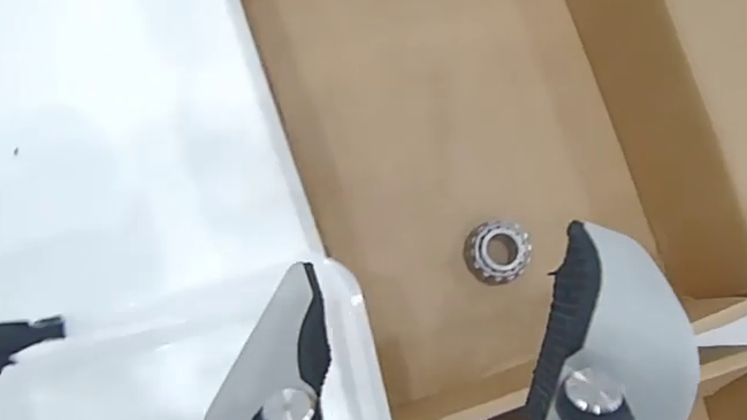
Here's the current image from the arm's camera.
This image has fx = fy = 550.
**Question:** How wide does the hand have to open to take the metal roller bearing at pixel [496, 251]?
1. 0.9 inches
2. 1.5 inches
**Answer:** 2. 1.5 inches

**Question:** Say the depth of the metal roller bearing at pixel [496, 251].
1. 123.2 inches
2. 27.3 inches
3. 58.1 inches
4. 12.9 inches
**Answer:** 4. 12.9 inches

